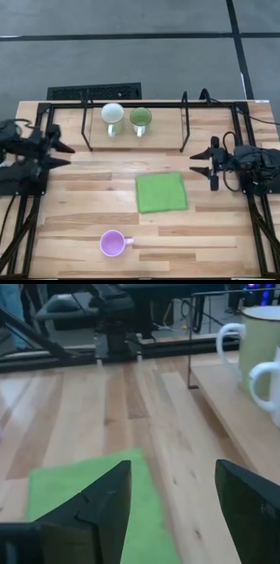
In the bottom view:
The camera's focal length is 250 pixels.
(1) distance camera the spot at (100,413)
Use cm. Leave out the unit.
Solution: 47.8
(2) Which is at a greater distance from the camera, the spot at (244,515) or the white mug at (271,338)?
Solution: white mug at (271,338)
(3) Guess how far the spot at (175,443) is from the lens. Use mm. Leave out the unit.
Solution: 387
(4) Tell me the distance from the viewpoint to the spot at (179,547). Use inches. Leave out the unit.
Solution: 9.9
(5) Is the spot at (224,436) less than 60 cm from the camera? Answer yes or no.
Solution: yes
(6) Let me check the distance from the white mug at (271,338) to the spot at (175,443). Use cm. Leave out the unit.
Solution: 20.1
